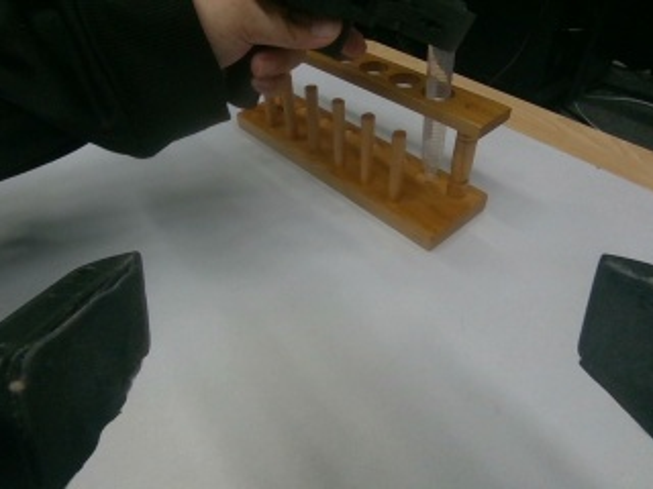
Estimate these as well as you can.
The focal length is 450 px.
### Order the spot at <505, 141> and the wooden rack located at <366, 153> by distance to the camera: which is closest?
wooden rack located at <366, 153>

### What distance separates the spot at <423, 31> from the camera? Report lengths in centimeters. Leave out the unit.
24.6

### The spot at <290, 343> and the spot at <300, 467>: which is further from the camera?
spot at <290, 343>

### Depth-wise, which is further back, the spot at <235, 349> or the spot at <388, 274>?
spot at <388, 274>

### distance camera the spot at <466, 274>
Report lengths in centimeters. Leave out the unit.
30.0

